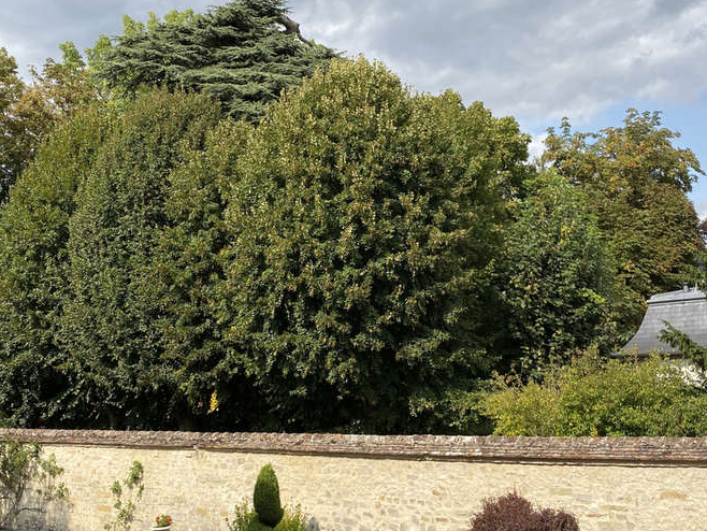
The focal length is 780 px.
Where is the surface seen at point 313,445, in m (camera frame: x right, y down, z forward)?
(-0.67, 2.99, 12.86)

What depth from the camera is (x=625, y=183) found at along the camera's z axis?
112 feet

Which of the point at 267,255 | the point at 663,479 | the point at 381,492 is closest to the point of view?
the point at 663,479

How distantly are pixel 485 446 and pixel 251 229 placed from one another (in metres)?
8.13

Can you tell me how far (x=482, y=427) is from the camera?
57.9 ft

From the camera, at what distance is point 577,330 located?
2011cm

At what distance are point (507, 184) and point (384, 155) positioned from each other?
1167 centimetres

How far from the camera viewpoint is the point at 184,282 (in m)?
18.3

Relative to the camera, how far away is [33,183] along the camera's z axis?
22.9 metres

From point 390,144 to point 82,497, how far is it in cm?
984

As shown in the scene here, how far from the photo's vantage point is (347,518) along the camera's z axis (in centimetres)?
1238

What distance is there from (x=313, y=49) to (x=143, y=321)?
12.0m

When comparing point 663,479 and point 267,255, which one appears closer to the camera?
point 663,479

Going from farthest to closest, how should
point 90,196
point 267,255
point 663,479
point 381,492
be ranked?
point 90,196 → point 267,255 → point 381,492 → point 663,479

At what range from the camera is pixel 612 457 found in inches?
388

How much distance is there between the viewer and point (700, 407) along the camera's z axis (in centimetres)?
1268

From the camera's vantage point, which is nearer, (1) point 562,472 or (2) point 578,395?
(1) point 562,472

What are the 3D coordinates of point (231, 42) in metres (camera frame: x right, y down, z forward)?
(-4.12, -7.54, 26.66)

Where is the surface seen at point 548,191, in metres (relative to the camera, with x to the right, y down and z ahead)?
(6.01, -2.26, 24.00)

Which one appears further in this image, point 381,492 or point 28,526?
point 28,526

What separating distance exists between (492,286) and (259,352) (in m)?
6.76

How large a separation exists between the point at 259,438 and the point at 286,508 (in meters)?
1.35

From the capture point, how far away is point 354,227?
52.9 ft
